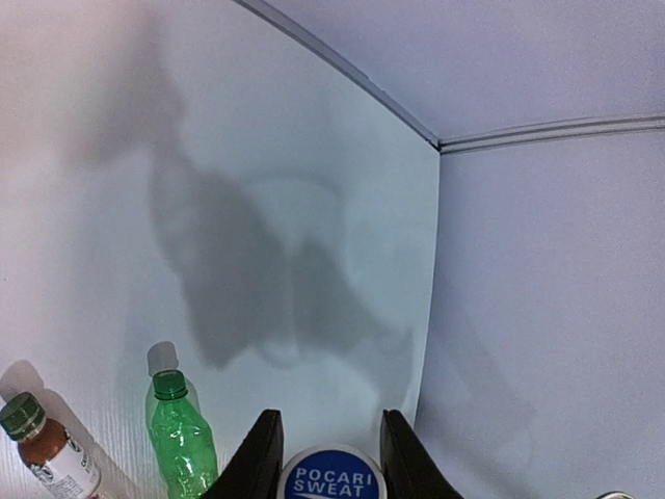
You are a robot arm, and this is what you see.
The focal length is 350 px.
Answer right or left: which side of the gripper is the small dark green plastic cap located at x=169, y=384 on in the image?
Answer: Left
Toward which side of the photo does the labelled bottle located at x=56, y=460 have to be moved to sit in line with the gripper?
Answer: Right
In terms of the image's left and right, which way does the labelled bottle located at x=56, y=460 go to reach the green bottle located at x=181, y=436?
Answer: Right
